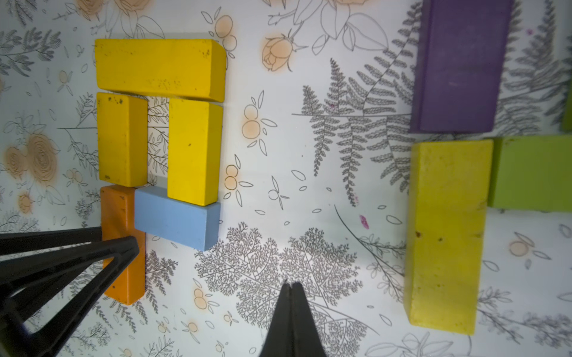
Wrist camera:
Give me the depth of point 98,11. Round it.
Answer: About 15 centimetres.
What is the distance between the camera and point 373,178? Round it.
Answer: About 11 centimetres.
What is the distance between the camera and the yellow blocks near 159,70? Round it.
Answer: About 13 centimetres.
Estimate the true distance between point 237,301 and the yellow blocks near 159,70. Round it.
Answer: About 16 centimetres.
